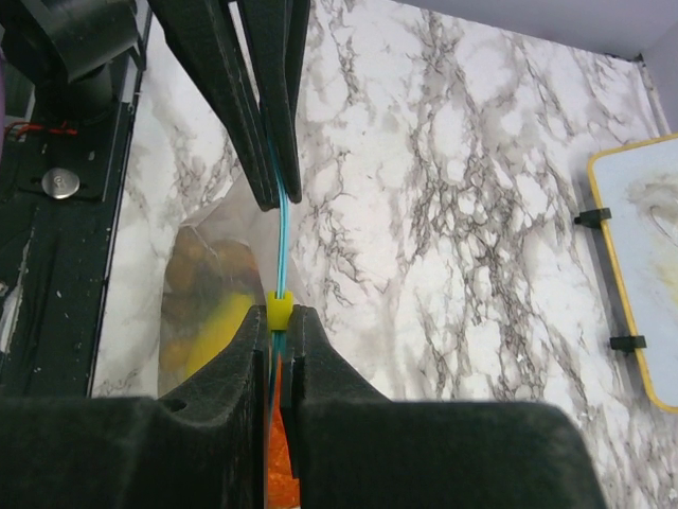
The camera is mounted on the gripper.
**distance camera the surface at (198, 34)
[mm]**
That's 112 mm.

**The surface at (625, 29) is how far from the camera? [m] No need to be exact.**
Approximately 0.72 m.

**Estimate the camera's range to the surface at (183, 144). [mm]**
The camera is 429 mm from the surface at (183, 144).

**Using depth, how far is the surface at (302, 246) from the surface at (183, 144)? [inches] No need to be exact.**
I get 6 in.

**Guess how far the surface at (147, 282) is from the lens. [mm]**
About 374 mm.

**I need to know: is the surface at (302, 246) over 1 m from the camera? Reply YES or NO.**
NO

